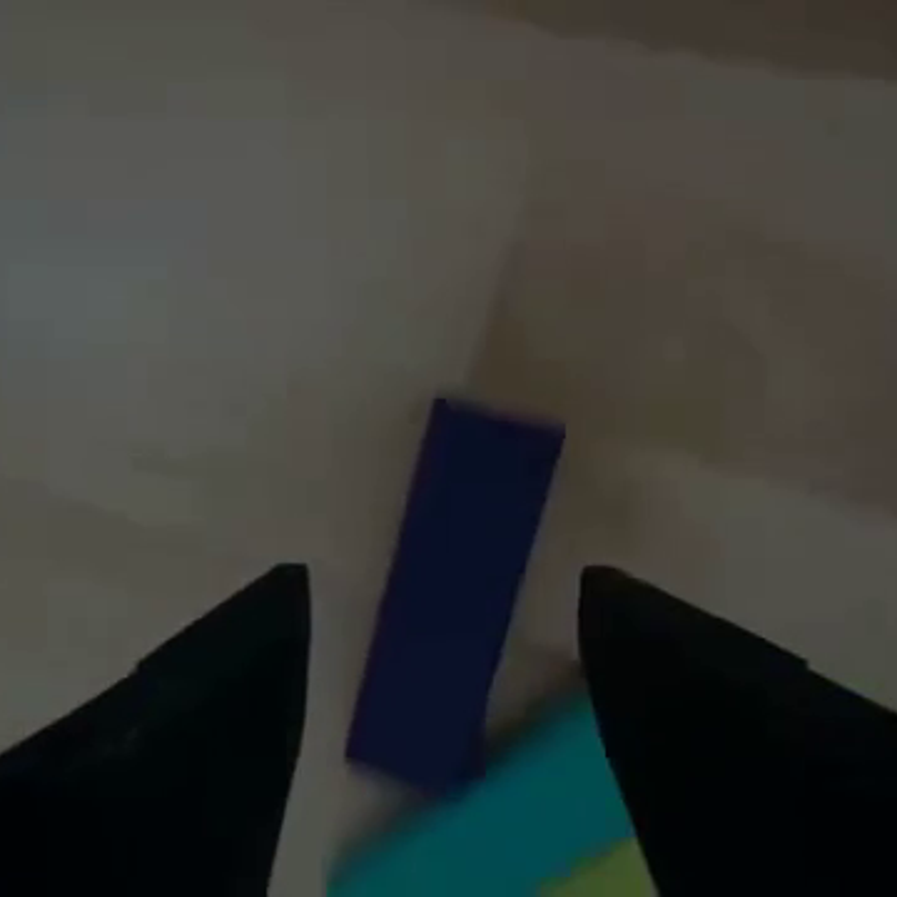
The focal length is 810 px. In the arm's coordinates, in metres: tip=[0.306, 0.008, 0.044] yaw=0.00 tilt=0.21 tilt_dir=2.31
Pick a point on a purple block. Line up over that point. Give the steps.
Purple block: pixel (449, 591)
Where the gripper would land: (462, 512)
Offset right in the picture ≈ -0.002 m
Offset up in the picture ≈ -0.015 m
Picture right, in the arm's axes = (cos(yaw), sin(yaw)) = (cos(0.00), sin(0.00)) = (1.000, 0.000)
Picture up, in the arm's axes = (-sin(yaw), cos(yaw)) = (0.000, 1.000)
Move = offset right · picture right + offset up · picture up = -0.002 · (1.000, 0.000) + (-0.015) · (0.000, 1.000) = (-0.002, -0.015) m
New position = tip + move = (0.306, 0.008) + (-0.002, -0.015) = (0.304, -0.007) m
Distance to move = √((-0.002)² + (-0.015)²) = 0.015 m
Lined up before the move (within 0.02 m)? 0.015 < 0.02, so yes
